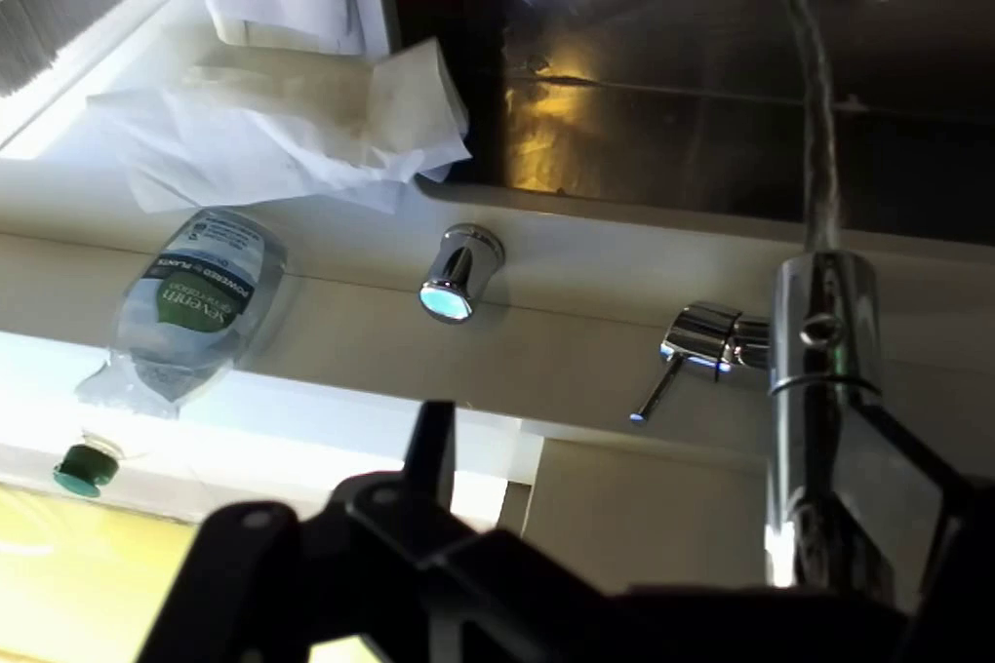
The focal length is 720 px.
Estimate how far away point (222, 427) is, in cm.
61.5
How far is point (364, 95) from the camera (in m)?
0.423
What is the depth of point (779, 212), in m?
0.486
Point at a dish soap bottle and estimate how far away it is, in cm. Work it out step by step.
Pixel: (200, 295)
Edges: (54, 477), (264, 228)
Span in pixels = sqrt((264 - 54)^2 + (477 - 228)^2) = 326 px
True span: about 22.3 cm
Depth = focal length * true span / span in pixels = 720 * 22.3 / 326 = 49.3 cm
